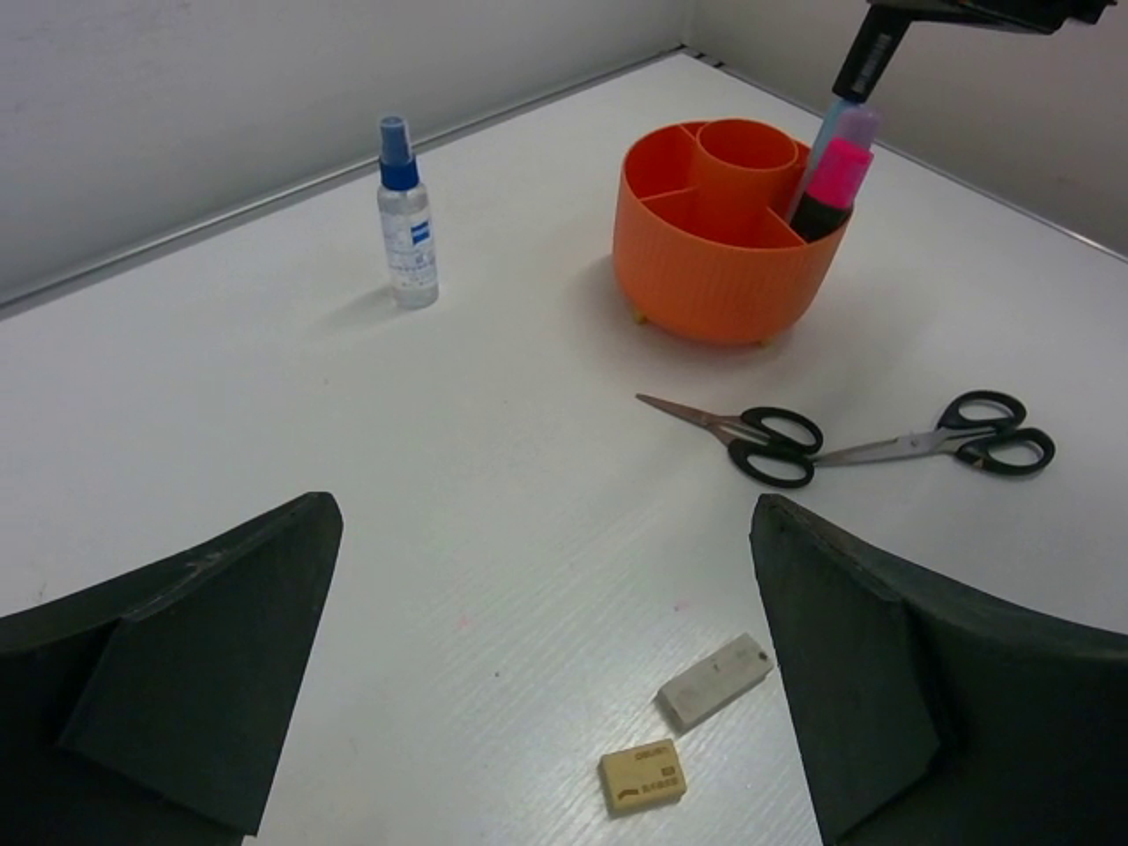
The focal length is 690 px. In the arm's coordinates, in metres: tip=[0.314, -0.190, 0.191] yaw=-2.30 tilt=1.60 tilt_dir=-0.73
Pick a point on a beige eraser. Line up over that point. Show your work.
Beige eraser: at (644, 776)
Where the gripper would land: (536, 768)
Error right in the picture: about 0.046 m
Error up in the picture: about -0.005 m
Picture right, in the arm's axes = (cos(yaw), sin(yaw)) = (cos(-2.30), sin(-2.30)) = (-0.666, -0.746)
Picture up, in the arm's axes = (-sin(yaw), cos(yaw)) = (0.746, -0.666)
Move = error right * picture right + error up * picture up = 0.046 * (-0.666, -0.746) + (-0.005) * (0.746, -0.666) = (-0.034, -0.031) m
Goal = tip + move = (0.314, -0.190) + (-0.034, -0.031) = (0.280, -0.221) m
Distance to move = sqrt((-0.034)^2 + (-0.031)^2) = 0.046 m
Lined up already (within 0.02 m)? 0.046 >= 0.02, so no
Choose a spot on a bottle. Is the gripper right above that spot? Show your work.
Bottle: at (400, 198)
Where the gripper would land: (536, 768)
Error right in the picture: about -0.090 m
Error up in the picture: about 0.293 m
Picture right, in the arm's axes = (cos(yaw), sin(yaw)) = (cos(-2.30), sin(-2.30)) = (-0.666, -0.746)
Picture up, in the arm's axes = (-sin(yaw), cos(yaw)) = (0.746, -0.666)
Move = error right * picture right + error up * picture up = -0.090 * (-0.666, -0.746) + 0.293 * (0.746, -0.666) = (0.279, -0.128) m
Goal = tip + move = (0.314, -0.190) + (0.279, -0.128) = (0.593, -0.318) m
Distance to move = sqrt(0.279^2 + (-0.128)^2) = 0.307 m
Lined up (within 0.02 m)? 0.307 >= 0.02, so no
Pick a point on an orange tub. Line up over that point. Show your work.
Orange tub: at (711, 263)
Where the gripper would land: (536, 768)
Error right in the picture: about 0.093 m
Error up in the picture: about 0.250 m
Picture right, in the arm's axes = (cos(yaw), sin(yaw)) = (cos(-2.30), sin(-2.30)) = (-0.666, -0.746)
Picture up, in the arm's axes = (-sin(yaw), cos(yaw)) = (0.746, -0.666)
Move = error right * picture right + error up * picture up = 0.093 * (-0.666, -0.746) + 0.250 * (0.746, -0.666) = (0.125, -0.236) m
Goal = tip + move = (0.314, -0.190) + (0.125, -0.236) = (0.439, -0.426) m
Distance to move = sqrt(0.125^2 + (-0.236)^2) = 0.267 m
Lined up already (within 0.02 m)? 0.267 >= 0.02, so no
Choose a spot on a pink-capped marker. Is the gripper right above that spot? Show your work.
Pink-capped marker: at (823, 210)
Where the gripper would land: (536, 768)
Error right in the picture: about 0.160 m
Error up in the picture: about 0.277 m
Picture right, in the arm's axes = (cos(yaw), sin(yaw)) = (cos(-2.30), sin(-2.30)) = (-0.666, -0.746)
Picture up, in the arm's axes = (-sin(yaw), cos(yaw)) = (0.746, -0.666)
Move = error right * picture right + error up * picture up = 0.160 * (-0.666, -0.746) + 0.277 * (0.746, -0.666) = (0.100, -0.304) m
Goal = tip + move = (0.314, -0.190) + (0.100, -0.304) = (0.414, -0.494) m
Distance to move = sqrt(0.100^2 + (-0.304)^2) = 0.320 m
Lined up (within 0.02 m)? 0.320 >= 0.02, so no
